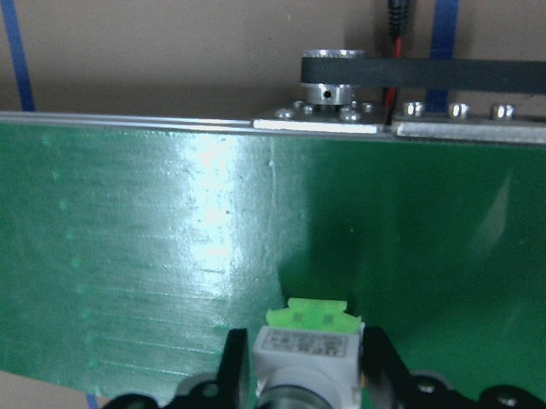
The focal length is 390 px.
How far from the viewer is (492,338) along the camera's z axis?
0.144 metres

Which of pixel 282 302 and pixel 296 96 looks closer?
pixel 282 302

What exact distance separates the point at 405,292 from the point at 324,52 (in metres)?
0.098

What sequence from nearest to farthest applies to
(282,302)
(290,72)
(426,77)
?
(426,77) → (282,302) → (290,72)

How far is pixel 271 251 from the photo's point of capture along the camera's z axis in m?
0.158

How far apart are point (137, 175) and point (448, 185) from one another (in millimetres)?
119

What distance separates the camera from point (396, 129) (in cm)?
13.3

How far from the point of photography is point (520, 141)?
12.2 cm

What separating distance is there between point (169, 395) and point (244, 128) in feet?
0.470

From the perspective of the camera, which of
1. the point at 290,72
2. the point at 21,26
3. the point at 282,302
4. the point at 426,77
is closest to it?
the point at 426,77

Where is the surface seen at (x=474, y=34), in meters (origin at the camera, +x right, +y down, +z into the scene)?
(0.087, -0.075, 0.173)

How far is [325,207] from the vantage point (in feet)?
0.474

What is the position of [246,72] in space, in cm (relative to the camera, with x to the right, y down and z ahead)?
(-1.5, -6.9, 20.5)

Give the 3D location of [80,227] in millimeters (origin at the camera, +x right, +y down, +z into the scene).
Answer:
(-90, 11, 181)

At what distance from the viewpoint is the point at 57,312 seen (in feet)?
0.666

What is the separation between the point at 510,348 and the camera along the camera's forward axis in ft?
0.471

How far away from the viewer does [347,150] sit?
13.5cm

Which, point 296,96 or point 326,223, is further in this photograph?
point 296,96

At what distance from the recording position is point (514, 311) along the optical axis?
13.9 cm

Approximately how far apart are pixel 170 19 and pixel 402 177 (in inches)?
5.95

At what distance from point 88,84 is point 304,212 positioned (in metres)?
0.166

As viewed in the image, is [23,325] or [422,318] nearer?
[422,318]

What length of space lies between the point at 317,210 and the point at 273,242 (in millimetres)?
23
